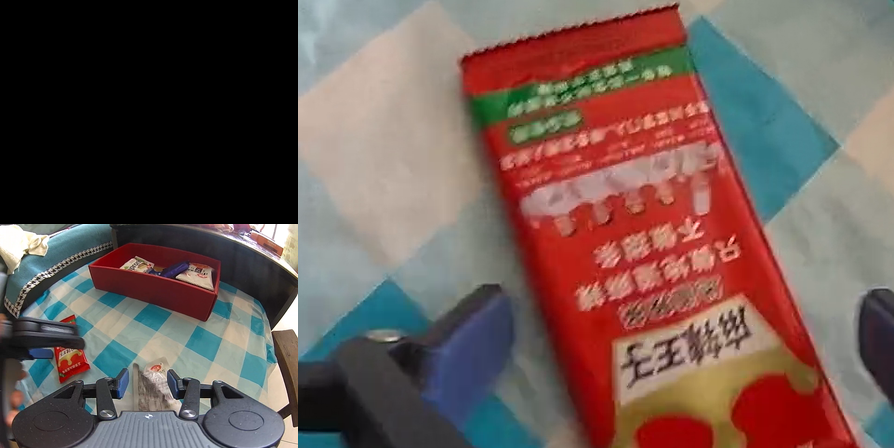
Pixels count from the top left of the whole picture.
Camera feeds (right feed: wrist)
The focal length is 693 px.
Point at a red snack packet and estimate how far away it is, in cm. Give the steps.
Position in the image: (658, 265)
Opposite edges: (546, 325), (764, 232)
Size in the image = sqrt((764 - 546)^2 + (325 - 232)^2) = 237 px
Real size ≈ 5.4 cm
Depth = focal length * real size / size in the image = 693 * 5.4 / 237 = 15.8 cm
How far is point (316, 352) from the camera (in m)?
0.144
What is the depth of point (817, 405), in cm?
14.7
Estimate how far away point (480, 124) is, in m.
0.165
